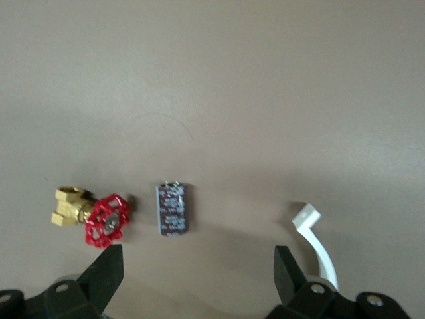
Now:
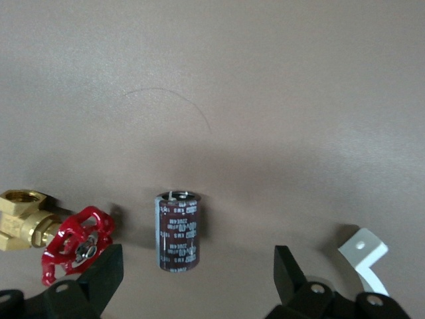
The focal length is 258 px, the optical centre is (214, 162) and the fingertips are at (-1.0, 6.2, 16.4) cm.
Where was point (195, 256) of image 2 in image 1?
[185, 226]
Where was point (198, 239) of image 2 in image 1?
[186, 213]
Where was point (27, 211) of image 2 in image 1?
[74, 199]
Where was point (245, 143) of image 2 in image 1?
[217, 146]
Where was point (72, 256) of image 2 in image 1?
[104, 224]
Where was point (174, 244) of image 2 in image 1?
[169, 216]
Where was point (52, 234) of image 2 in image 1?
[89, 213]
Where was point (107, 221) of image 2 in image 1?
[124, 205]
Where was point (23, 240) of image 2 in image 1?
[72, 218]
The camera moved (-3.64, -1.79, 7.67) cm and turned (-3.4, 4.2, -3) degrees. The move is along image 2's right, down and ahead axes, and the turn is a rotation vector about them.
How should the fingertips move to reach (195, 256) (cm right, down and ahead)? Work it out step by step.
Match in image 1: (185, 226)
Lens distortion: small
Corrected for the turn = (185, 226) rotated by (3.4, -4.2, 3) degrees = (163, 209)
Disparity in y = 209 - 256 = -47 px
Pixels from centre = 209 - 162 = 47 px
Depth = (focal length * move down - pixels from centre * move ahead) / disparity = (258 * (-1.79) - 47 * 7.67) / (-47) = (-461.82 - 360.49) / (-47) = -822.31 / (-47) = 17.5 cm
Right of the camera = (x - centre x) * depth / focal length = (195 - 214) * 17.5 / 258 = -1.3 cm
Down from the camera = (y - centre y) * depth / focal length = (256 - 162) * 17.5 / 258 = 6.4 cm
Offset = (right, down, depth) - fingertips = (-1.3, 6.4, 17.5) - (-1.0, 6.2, 16.4) = (-0.3, 0.2, 1.1) cm
Between the fingers? maybe
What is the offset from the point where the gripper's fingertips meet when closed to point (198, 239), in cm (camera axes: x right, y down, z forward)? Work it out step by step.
Match in image 1: (186, 213)
Lens distortion: small
Corrected for the turn = (186, 213) rotated by (3.4, -4.2, 3) degrees = (165, 196)
Disparity in y = 196 - 239 = -43 px
Pixels from centre = 196 - 162 = 34 px
Depth = (focal length * move down - pixels from centre * move ahead) / disparity = (258 * (-1.79) - 34 * 7.67) / (-43) = (-461.82 - 260.78) / (-43) = -722.6 / (-43) = 16.8 cm
Right of the camera = (x - centre x) * depth / focal length = (198 - 214) * 16.8 / 258 = -1.0 cm
Down from the camera = (y - centre y) * depth / focal length = (239 - 162) * 16.8 / 258 = 5.0 cm
Offset = (right, down, depth) - fingertips = (-1.0, 5.0, 16.8) - (-1.0, 6.2, 16.4) = (0.0, -1.2, 0.4) cm
Between the fingers? maybe
